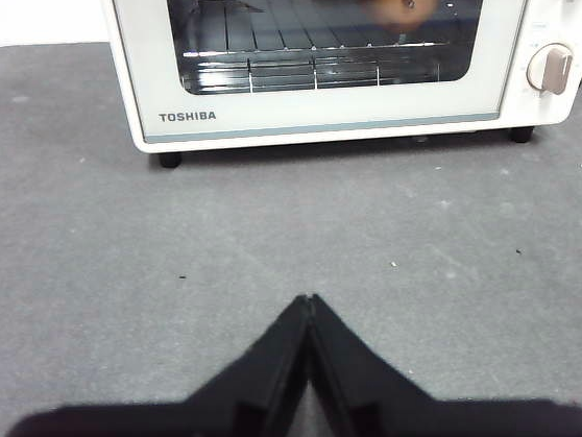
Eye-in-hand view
What depth would a depth sensor at the camera report for point (398, 304), in metres?
0.274

Is the camera more than 0.77 m away from the oven at (332, 124)?
No.

What's the length of the vector from the oven at (332, 124) to the potato at (405, 0), in metres?
0.103

Which is nearest the camera out of point (482, 123) and point (503, 216)?
point (503, 216)

